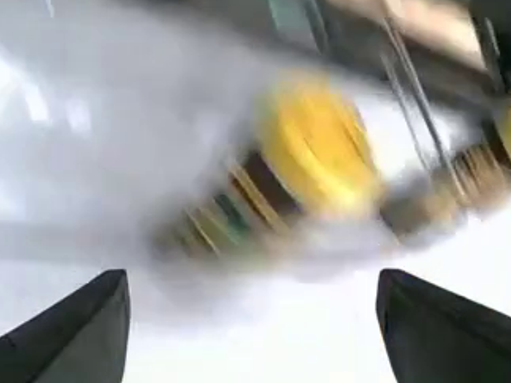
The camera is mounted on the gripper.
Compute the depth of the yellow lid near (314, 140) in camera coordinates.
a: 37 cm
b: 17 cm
b: 17 cm
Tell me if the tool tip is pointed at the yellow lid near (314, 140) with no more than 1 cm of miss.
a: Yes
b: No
b: No
